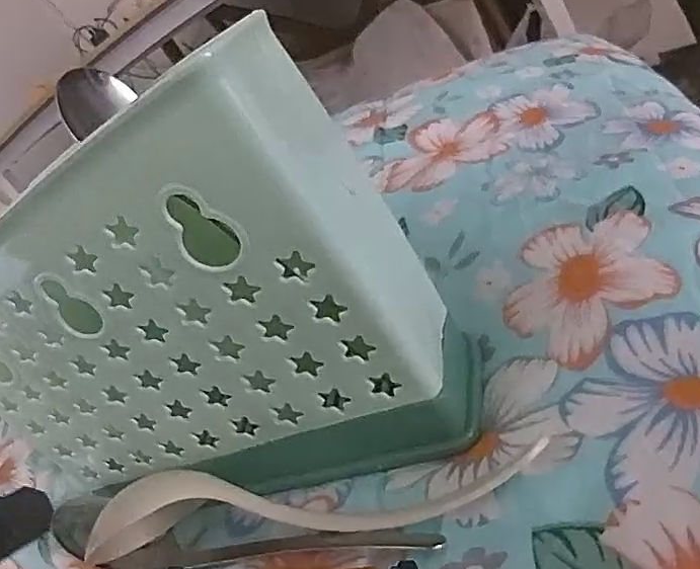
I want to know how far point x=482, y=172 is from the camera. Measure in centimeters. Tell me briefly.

The camera sees point x=482, y=172 at a depth of 30.2 centimeters.

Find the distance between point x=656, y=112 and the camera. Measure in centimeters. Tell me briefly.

Relative to the camera, point x=656, y=112 sits at a depth of 28.3 centimeters.

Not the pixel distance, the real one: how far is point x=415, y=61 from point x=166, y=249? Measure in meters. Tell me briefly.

A string stretched from point x=415, y=61 to point x=166, y=249 would measure 1.371 meters.

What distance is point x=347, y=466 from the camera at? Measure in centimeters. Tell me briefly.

From the lens, point x=347, y=466 is about 20.4 centimeters away.

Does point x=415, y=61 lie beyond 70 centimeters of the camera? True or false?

true

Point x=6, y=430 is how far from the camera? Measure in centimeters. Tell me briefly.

Along the camera's viewing axis, point x=6, y=430 is 40.5 centimeters out.

